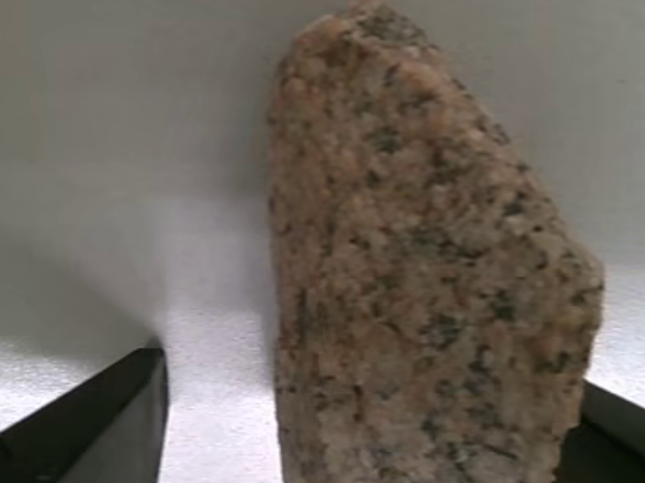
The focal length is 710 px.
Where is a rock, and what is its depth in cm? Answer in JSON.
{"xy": [440, 292], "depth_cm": 7.6}
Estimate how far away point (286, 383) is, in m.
0.093
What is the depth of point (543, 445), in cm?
7.3
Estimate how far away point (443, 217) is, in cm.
7.4
